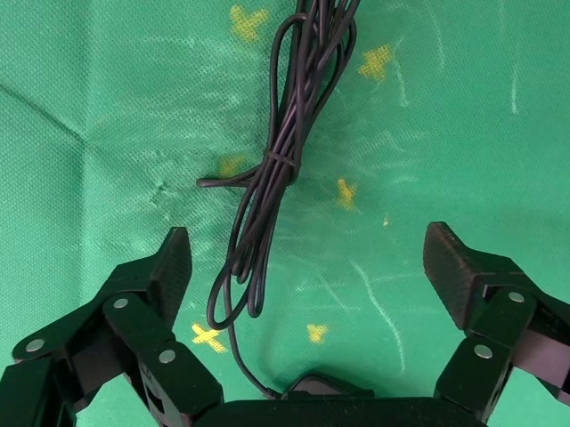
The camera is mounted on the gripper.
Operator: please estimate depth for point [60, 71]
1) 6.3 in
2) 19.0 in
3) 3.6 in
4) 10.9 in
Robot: 1
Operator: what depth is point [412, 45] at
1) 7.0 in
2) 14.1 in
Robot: 1
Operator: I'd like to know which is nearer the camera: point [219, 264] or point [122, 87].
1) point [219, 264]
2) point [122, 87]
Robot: 2
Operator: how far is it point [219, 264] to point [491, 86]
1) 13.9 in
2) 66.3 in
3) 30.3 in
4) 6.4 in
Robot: 4
